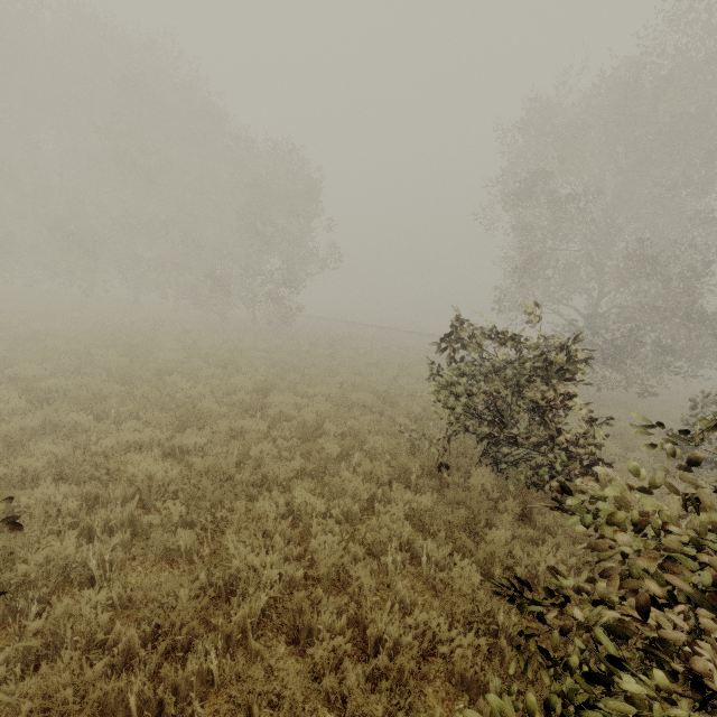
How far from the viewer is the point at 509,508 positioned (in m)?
6.20

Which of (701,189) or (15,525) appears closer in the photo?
(15,525)

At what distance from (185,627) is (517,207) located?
18.9 m

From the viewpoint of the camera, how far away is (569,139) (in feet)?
61.6

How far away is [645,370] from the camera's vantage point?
1489 centimetres

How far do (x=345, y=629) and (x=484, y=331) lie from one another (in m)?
5.10

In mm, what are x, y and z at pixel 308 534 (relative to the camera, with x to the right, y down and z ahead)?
(-726, 2571, 5223)

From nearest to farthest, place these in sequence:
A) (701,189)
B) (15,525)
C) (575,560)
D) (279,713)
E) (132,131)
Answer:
(279,713) < (15,525) < (575,560) < (701,189) < (132,131)

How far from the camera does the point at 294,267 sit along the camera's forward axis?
79.2ft

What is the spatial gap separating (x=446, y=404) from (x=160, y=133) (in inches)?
926

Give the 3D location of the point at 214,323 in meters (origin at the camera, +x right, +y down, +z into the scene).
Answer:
(-10.14, -2.49, 25.25)

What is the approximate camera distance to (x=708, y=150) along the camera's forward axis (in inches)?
578

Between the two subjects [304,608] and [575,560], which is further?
[575,560]

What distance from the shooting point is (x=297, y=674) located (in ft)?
9.98

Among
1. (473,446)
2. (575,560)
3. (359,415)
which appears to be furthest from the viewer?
(359,415)

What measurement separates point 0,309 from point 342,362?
600 inches

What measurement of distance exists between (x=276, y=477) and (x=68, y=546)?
10.0 ft

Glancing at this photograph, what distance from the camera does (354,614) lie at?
159 inches

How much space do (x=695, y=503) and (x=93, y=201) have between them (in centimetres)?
2909

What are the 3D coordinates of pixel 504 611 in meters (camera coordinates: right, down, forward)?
(1.68, 2.90, 4.12)

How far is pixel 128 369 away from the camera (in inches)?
394

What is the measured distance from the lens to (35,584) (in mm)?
3787

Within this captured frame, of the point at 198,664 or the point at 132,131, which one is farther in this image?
the point at 132,131
